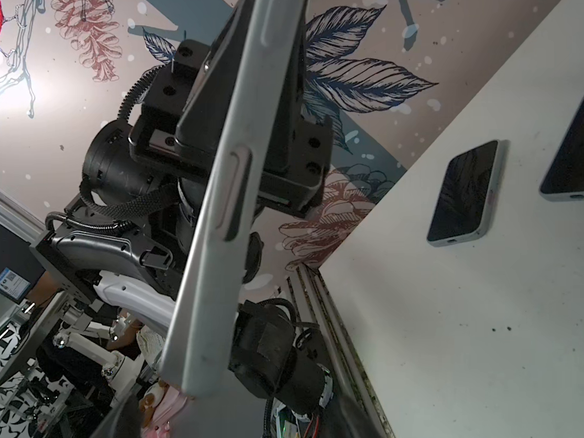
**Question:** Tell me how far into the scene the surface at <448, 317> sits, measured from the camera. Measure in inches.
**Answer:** Approximately 16.2in.

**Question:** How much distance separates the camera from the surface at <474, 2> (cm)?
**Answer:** Approximately 67.0cm.

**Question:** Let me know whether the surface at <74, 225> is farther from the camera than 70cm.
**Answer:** No.

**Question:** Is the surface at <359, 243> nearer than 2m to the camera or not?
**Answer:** Yes.

